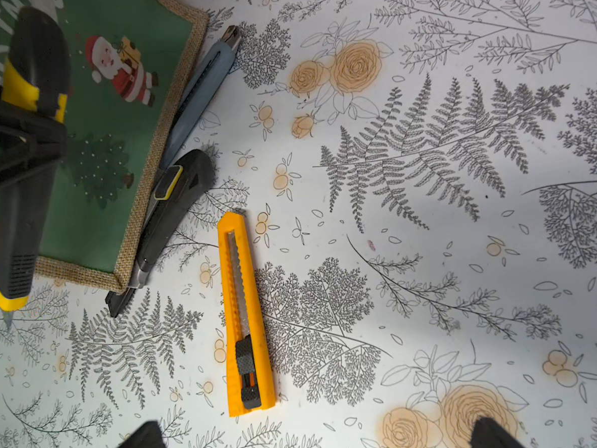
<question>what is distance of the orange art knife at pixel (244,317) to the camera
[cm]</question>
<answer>24.9</answer>
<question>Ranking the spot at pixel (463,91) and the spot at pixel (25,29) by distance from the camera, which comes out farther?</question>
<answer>spot at pixel (463,91)</answer>
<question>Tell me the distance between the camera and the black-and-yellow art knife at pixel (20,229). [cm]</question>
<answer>16.3</answer>
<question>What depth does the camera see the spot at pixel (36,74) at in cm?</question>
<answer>14.8</answer>
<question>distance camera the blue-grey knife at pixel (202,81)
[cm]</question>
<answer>31.2</answer>
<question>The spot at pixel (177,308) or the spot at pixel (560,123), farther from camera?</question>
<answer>spot at pixel (177,308)</answer>
